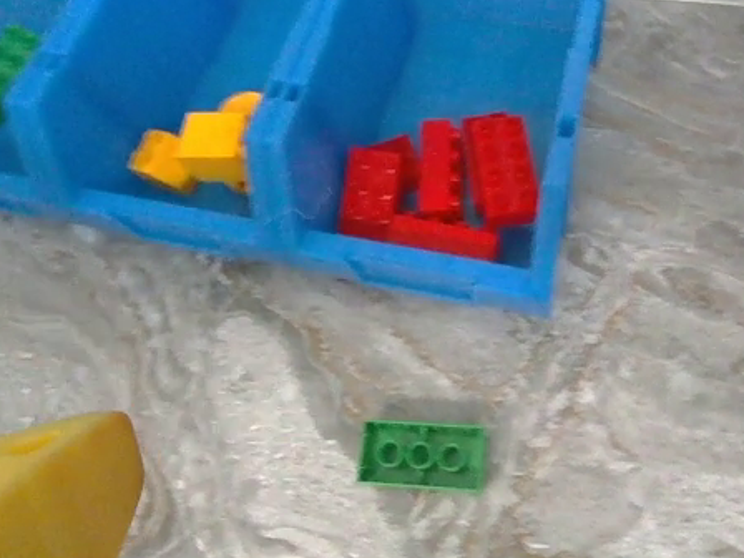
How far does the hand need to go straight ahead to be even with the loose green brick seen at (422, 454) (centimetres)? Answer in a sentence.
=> Ignoring sideways offset, the loose green brick seen at (422, 454) is ahead of the fingertips along the tool axis by 17.6cm.
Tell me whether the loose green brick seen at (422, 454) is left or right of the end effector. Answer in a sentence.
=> Relative to the gripper, the loose green brick seen at (422, 454) is on the left.
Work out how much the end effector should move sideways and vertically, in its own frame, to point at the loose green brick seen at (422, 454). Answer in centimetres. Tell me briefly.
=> Go 1.6cm to the left and 19.2cm down.
